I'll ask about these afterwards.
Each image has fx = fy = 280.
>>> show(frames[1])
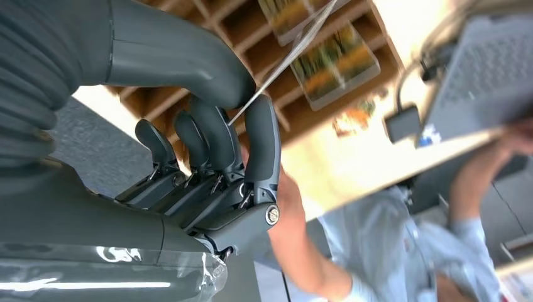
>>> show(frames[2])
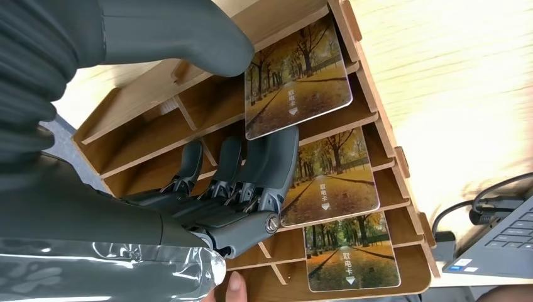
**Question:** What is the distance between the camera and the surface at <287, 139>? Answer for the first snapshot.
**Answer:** 240mm

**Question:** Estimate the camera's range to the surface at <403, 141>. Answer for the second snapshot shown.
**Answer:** 293mm

